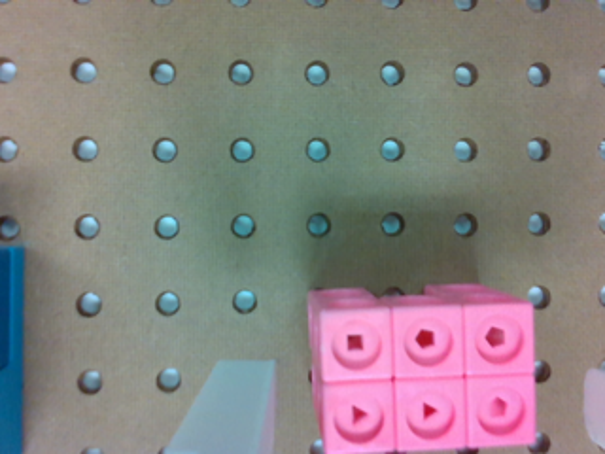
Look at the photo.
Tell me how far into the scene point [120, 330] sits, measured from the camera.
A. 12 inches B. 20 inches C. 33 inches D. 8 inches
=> D.
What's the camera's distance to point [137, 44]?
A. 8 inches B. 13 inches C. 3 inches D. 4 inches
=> A.
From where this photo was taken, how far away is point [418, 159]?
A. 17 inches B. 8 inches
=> B.
